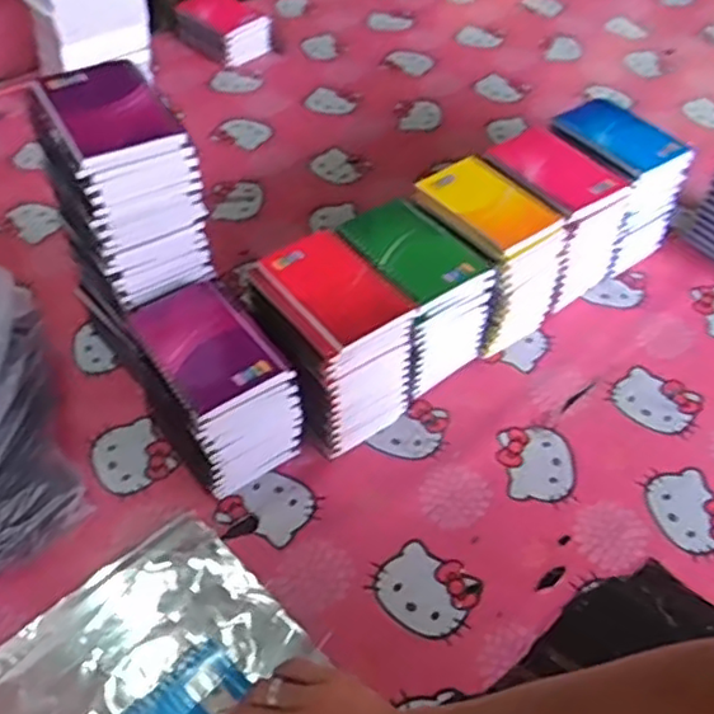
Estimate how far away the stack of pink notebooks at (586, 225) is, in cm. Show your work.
Edge pixels: (530, 128), (599, 283)
True size ≈ 19.0 cm
Size in the image = sqrt((599 - 530)^2 + (283 - 128)^2) = 170 px
Focal length ≈ 750 px
Depth = focal length * true size / size in the image = 750 * 19.0 / 170 = 83.8 cm
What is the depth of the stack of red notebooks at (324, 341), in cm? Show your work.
Edge pixels: (298, 239), (392, 423)
True size ≈ 19.8 cm
Size in the image = sqrt((392 - 298)^2 + (423 - 239)^2) = 207 px
Depth = focal length * true size / size in the image = 750 * 19.8 / 207 = 71.7 cm
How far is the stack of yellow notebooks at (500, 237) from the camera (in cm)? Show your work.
Edge pixels: (463, 159), (538, 328)
True size ≈ 19.8 cm
Size in the image = sqrt((538 - 463)^2 + (328 - 159)^2) = 185 px
Depth = focal length * true size / size in the image = 750 * 19.8 / 185 = 80.3 cm
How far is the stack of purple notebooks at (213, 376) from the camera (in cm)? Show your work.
Edge pixels: (166, 295), (272, 470)
True size ≈ 18.7 cm
Size in the image = sqrt((272 - 166)^2 + (470 - 295)^2) = 205 px
Depth = focal length * true size / size in the image = 750 * 18.7 / 205 = 68.4 cm
